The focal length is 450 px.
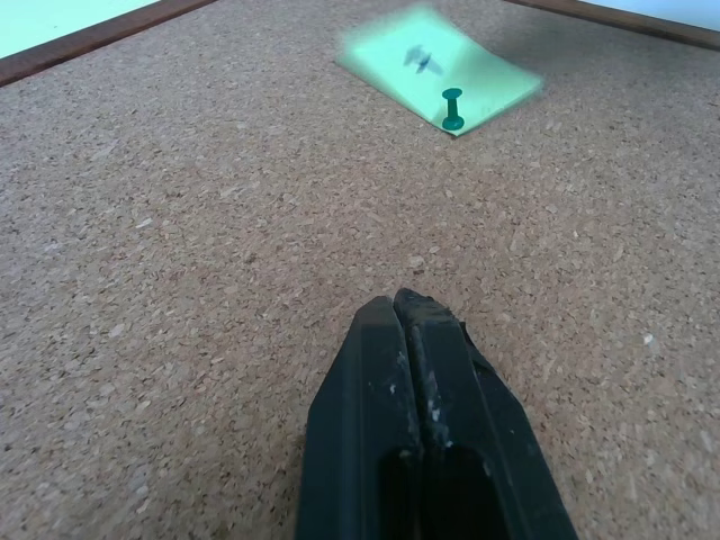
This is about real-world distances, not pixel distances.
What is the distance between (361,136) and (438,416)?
11.8cm

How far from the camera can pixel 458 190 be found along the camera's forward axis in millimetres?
139

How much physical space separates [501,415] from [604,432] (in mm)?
41

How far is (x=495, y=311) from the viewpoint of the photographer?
110 mm

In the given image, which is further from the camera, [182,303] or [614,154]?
[614,154]

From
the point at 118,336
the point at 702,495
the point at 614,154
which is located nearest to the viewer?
the point at 702,495

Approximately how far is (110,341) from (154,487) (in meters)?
0.037

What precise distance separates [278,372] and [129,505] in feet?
0.120

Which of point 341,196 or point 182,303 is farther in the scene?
point 341,196

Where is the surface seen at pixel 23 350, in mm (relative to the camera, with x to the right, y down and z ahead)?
(-78, 18, 101)

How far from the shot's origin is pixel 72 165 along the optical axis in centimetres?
14.4

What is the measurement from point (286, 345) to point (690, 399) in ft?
0.295

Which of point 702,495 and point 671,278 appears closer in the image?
point 702,495

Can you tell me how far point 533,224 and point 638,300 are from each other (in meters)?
0.034

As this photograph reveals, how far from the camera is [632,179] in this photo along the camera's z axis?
14.4cm

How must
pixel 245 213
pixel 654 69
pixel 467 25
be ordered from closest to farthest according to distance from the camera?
1. pixel 245 213
2. pixel 654 69
3. pixel 467 25

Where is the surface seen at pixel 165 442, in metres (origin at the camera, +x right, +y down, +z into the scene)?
(-0.039, 0.034, 0.088)

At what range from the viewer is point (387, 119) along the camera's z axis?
6.46 inches

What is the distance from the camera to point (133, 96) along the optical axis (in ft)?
0.565

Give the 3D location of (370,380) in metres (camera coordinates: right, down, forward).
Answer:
(0.002, 0.016, 0.067)

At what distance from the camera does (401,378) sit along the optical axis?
0.067 m

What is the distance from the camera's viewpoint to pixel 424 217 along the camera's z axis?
0.131 metres

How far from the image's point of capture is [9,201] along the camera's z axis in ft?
0.435
